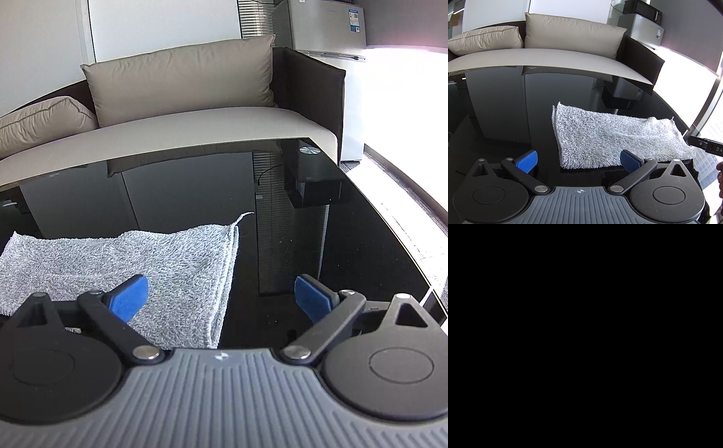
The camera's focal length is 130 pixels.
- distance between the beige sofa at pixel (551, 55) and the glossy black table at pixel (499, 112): 703 millimeters
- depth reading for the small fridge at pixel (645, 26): 1061 millimeters
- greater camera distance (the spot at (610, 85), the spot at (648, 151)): the spot at (610, 85)
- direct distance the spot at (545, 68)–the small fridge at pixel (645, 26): 1421 millimeters
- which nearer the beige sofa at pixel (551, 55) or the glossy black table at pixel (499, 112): the glossy black table
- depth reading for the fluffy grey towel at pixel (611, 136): 224 millimeters
